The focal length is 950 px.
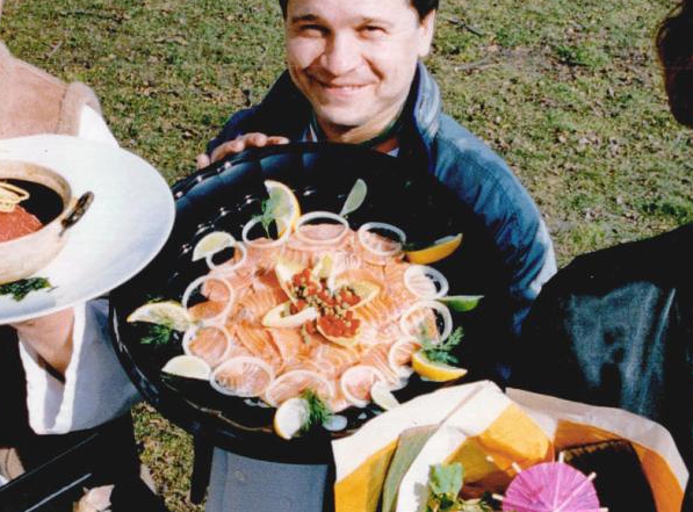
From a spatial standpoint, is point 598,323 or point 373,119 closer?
point 598,323

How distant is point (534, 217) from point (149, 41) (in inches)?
284

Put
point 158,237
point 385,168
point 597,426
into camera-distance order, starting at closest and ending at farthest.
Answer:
point 597,426, point 158,237, point 385,168

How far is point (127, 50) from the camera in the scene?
9279mm

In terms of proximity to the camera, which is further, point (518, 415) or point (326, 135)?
point (326, 135)

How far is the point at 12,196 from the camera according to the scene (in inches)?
97.3

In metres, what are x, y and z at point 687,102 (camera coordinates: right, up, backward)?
(0.79, 0.36, -2.35)

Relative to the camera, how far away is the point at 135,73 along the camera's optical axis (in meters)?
8.83

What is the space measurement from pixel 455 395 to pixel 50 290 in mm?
995

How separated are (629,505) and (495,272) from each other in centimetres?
98

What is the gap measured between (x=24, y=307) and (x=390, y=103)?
1.34 metres

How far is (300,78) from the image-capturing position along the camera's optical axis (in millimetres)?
2963

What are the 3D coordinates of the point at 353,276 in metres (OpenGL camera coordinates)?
(0.01, -0.06, -2.85)

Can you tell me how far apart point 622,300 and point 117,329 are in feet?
4.22

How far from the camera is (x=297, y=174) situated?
10.0 ft

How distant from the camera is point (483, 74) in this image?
8.84m

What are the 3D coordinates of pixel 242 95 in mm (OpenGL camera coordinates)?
(-937, 1402, -8418)

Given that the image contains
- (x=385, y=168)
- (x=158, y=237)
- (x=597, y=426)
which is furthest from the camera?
(x=385, y=168)

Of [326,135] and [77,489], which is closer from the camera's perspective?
[77,489]

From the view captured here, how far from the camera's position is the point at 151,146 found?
7579 millimetres

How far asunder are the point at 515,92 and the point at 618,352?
6.51 meters

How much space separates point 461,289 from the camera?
2.79m

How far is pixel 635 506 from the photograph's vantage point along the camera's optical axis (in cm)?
196
